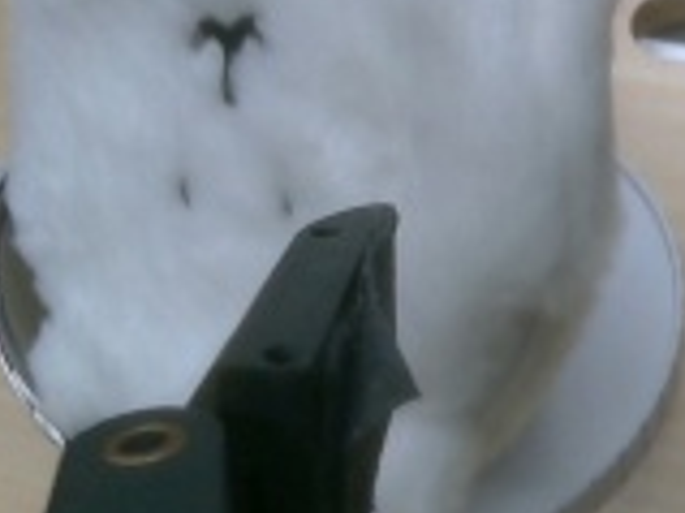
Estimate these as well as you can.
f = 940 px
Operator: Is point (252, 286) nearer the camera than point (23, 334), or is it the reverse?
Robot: point (252, 286)
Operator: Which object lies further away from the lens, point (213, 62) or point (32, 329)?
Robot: point (32, 329)
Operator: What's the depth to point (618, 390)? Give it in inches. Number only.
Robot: 9.5
